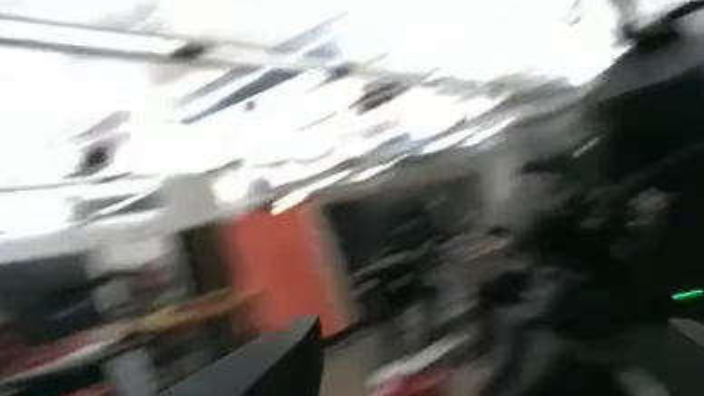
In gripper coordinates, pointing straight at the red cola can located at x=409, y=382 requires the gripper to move down.
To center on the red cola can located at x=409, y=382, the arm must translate left.
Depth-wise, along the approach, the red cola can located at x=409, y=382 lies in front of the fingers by 11.8in.
